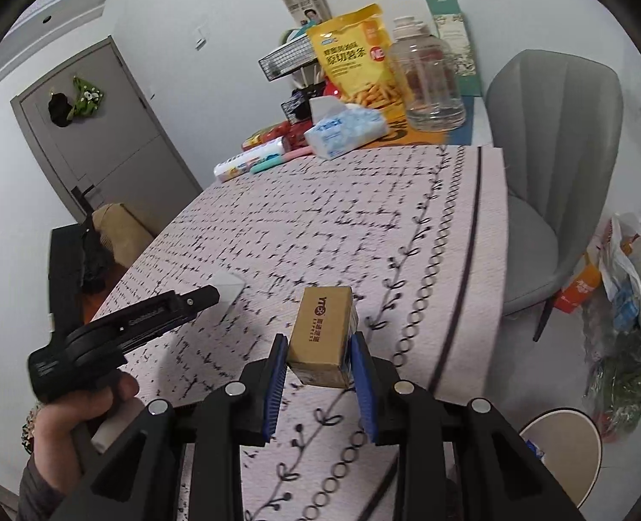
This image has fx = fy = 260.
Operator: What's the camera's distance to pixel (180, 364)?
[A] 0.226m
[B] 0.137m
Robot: A
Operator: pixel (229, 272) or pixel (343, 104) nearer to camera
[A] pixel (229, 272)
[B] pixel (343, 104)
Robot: A
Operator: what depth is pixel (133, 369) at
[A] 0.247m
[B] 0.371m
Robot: A
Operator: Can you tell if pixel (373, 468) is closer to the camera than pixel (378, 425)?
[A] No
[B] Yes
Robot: A
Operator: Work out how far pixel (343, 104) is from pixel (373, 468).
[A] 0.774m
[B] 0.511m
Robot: B
